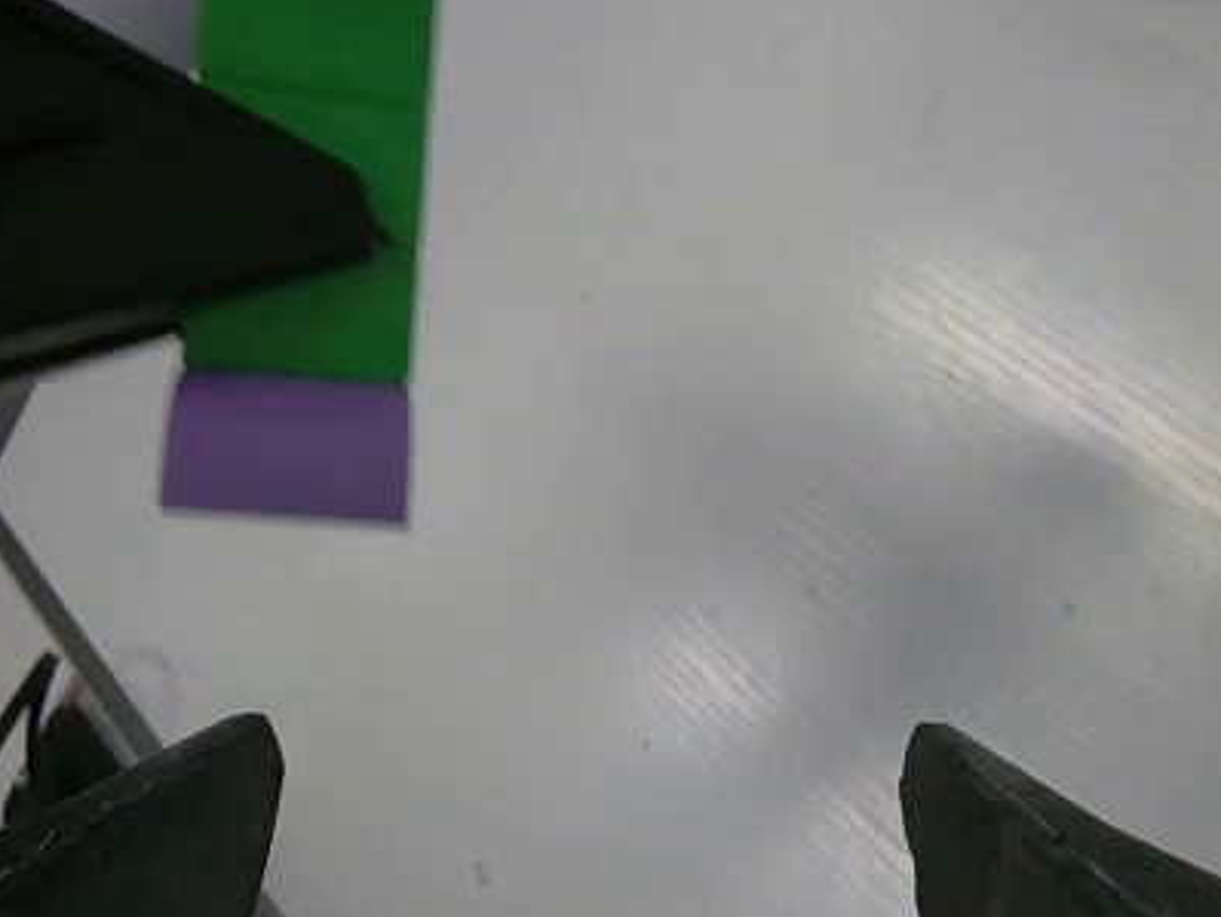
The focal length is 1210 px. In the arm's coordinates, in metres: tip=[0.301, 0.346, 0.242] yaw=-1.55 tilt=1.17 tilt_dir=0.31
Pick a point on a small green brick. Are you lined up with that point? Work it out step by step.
Small green brick: pixel (381, 142)
Spot straight below the gripper: (1062, 801)
Error right in the image ≈ -0.026 m
Error up in the image ≈ 0.085 m
Image right, in the arm's axes = (cos(yaw), sin(yaw)) = (cos(-1.55), sin(-1.55)) = (0.021, -1.000)
Image up, in the arm's axes = (-sin(yaw), cos(yaw)) = (1.000, 0.021)
Move = error right × image right + error up × image up = -0.026 × (0.021, -1.000) + 0.085 × (1.000, 0.021) = (0.084, 0.028) m
New position = tip + move = (0.301, 0.346) + (0.084, 0.028) = (0.385, 0.374) m
Length of the move = √(0.084² + 0.028²) = 0.089 m
Lined up (within 0.02 m)? 0.089 ≥ 0.02, so no
